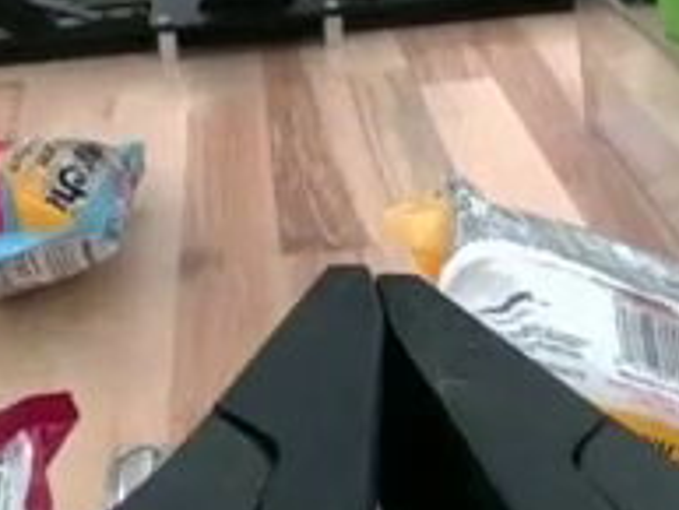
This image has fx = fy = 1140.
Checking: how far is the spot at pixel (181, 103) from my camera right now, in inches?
Approx. 26.0 inches.
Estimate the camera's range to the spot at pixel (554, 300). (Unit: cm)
Approx. 32.3 centimeters.
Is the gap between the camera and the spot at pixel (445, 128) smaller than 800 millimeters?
Yes.
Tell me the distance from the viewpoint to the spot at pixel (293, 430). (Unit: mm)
Approx. 74 millimeters.
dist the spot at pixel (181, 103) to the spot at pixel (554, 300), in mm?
Approx. 384 millimeters.
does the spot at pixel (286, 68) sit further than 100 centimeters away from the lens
No.
